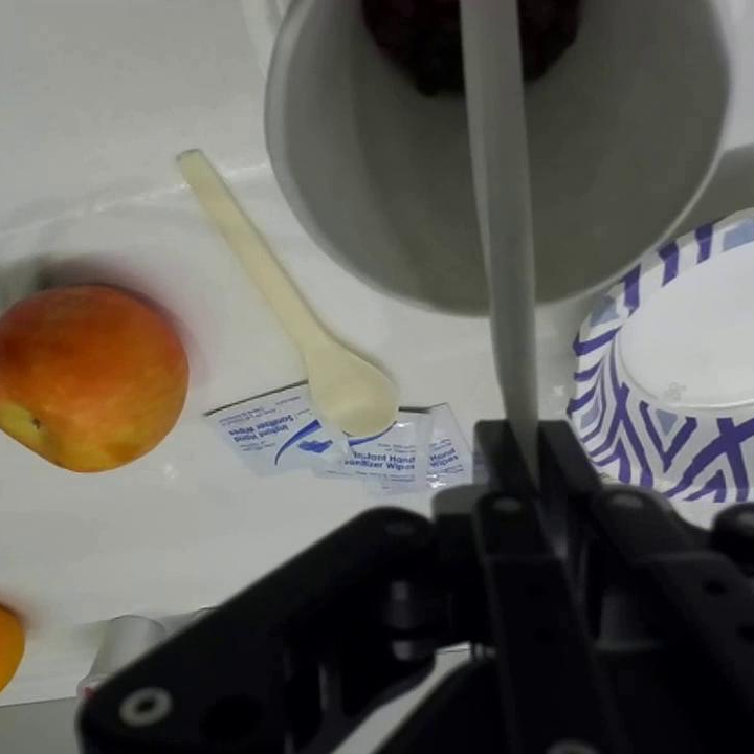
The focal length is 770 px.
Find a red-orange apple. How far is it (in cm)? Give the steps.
Location: (83, 359)
Edge pixels: (35, 451), (133, 295)
Span in the image = √((133 − 35)² + (451 − 295)²) = 184 px
Actual span ≈ 7.2 cm
Depth = focal length × actual span / span in the image = 770 × 7.2 / 184 = 30.1 cm
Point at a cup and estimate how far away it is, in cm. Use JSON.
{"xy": [627, 103], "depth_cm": 18.3}
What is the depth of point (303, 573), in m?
0.11
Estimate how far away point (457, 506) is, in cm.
13.7
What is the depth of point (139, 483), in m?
0.39
